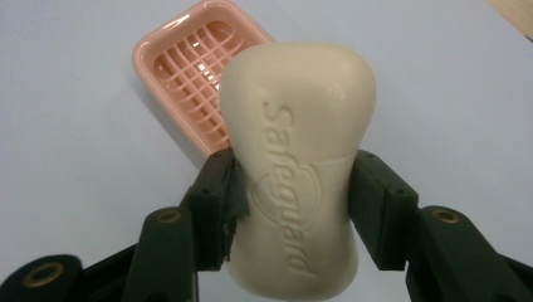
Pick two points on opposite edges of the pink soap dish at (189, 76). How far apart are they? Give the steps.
Physical span ≈ 9.0 cm
Opposite edges: (164, 108), (262, 30)
Span in pixels = sqrt((262 - 164)^2 + (108 - 30)^2) = 125 px
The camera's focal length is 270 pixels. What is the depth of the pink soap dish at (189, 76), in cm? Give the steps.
Depth = focal length * physical span / span in pixels = 270 * 9.0 / 125 = 19.4 cm
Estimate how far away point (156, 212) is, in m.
0.070
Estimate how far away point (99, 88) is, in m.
0.204
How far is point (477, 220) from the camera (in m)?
0.212
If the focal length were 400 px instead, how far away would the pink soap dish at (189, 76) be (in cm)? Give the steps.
Depth = focal length * physical span / span in pixels = 400 * 9.0 / 125 = 28.8 cm
